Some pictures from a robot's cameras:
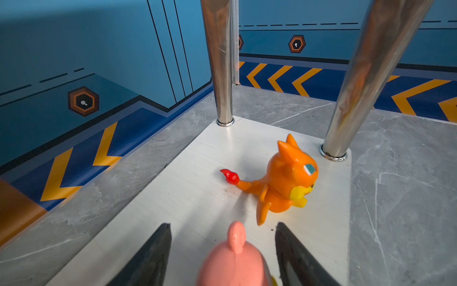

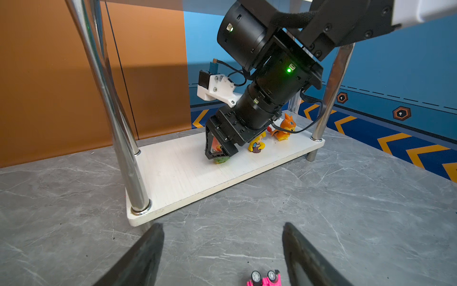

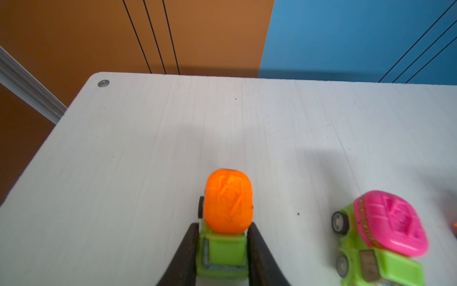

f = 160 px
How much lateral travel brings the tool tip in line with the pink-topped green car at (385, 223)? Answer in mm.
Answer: 84 mm to the right
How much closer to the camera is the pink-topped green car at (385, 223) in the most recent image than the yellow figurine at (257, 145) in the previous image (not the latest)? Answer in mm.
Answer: 305 mm
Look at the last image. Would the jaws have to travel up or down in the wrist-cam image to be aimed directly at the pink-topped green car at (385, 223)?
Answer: Up
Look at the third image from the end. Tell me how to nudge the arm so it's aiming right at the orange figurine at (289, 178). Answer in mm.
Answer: 52 mm to the right, 10 mm up
